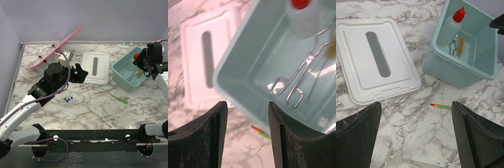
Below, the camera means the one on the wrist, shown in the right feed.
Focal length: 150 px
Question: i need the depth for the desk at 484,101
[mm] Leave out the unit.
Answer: 567

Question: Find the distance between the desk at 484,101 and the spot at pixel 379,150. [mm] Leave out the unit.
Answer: 408

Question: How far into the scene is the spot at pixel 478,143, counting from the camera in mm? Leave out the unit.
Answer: 80

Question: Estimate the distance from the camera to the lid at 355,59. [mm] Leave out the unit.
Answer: 442

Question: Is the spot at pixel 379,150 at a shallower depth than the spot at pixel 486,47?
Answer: Yep.

